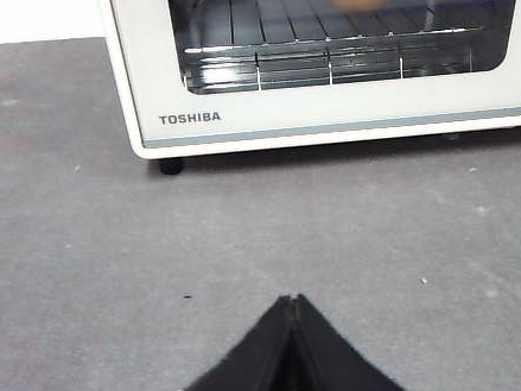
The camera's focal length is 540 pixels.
(1) From the wrist cam's point of view, where is the oven located at column 207, row 61 relative to the gripper's aim, horizontally and vertically?
A. right 5.7 cm; up 3.5 cm
B. left 5.7 cm; down 3.5 cm
C. left 5.7 cm; up 3.5 cm
D. right 5.7 cm; down 3.5 cm
Solution: C.
(2) Say the depth of the oven located at column 207, row 61.
A. 35.6 cm
B. 71.5 cm
Solution: A.
